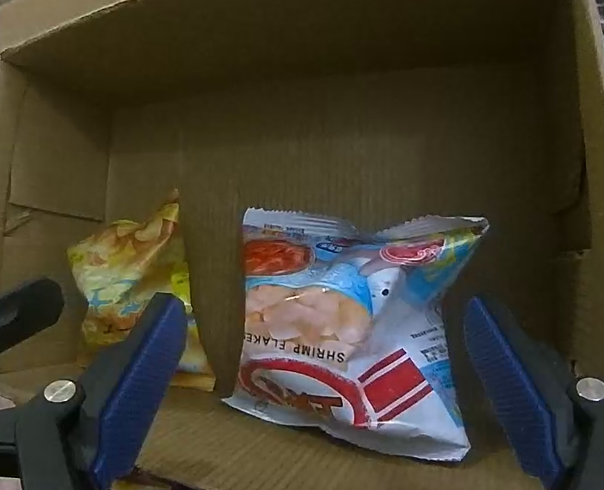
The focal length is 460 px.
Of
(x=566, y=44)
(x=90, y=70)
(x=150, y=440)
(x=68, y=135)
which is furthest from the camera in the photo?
(x=68, y=135)

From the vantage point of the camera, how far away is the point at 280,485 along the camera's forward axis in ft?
0.46

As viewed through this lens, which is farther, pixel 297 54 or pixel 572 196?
pixel 297 54

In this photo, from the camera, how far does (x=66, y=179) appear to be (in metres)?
0.26

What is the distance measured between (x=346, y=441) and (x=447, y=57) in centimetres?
17.9

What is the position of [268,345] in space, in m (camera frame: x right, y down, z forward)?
(-0.012, 0.038, 0.168)

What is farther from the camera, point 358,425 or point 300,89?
point 300,89

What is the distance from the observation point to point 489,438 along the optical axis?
163 mm

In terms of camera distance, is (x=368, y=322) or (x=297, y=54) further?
(x=297, y=54)

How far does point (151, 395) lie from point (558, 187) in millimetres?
170

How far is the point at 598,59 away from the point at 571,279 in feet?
0.27

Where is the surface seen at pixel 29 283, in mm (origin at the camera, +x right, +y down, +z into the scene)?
(-95, 16, 139)

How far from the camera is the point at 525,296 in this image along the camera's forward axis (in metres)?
0.19

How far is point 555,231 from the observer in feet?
0.60

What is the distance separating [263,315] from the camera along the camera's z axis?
0.563 ft

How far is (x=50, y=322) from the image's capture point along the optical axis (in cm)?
14.7

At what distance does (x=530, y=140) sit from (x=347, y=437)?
0.15 m

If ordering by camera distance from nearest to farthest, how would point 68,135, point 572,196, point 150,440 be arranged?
point 572,196 < point 150,440 < point 68,135

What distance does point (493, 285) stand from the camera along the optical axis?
0.20 m

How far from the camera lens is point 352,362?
15.0 cm

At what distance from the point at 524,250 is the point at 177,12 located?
7.28 inches

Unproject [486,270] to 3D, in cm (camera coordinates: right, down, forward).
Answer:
(8.4, 1.3, 19.8)

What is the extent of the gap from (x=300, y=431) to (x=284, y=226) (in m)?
0.09
